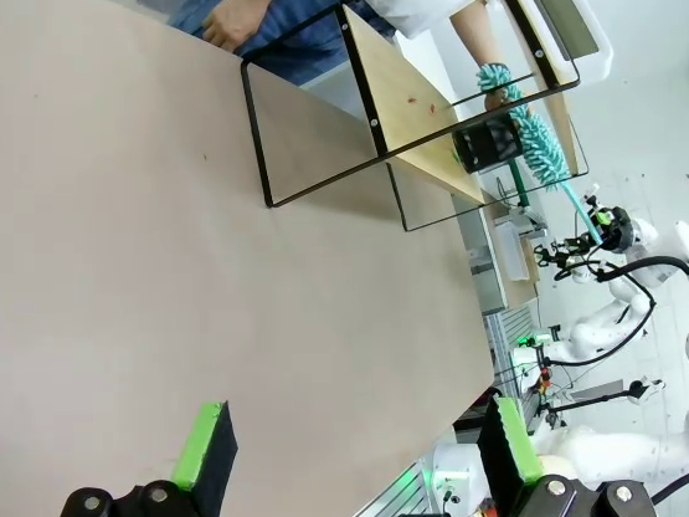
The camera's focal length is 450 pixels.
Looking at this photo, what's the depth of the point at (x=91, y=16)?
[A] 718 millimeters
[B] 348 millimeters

B

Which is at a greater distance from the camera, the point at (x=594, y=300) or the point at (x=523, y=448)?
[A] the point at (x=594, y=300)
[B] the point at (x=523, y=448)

A

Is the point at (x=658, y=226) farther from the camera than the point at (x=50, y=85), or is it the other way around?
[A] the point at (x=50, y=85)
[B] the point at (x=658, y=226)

B

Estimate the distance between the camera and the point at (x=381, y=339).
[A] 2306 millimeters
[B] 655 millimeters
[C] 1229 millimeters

B

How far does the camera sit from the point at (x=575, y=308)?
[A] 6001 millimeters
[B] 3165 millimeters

B

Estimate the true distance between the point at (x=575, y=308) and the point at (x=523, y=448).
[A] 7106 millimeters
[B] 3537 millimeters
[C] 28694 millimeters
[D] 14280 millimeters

B

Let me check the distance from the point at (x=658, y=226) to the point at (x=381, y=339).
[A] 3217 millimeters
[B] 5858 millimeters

A

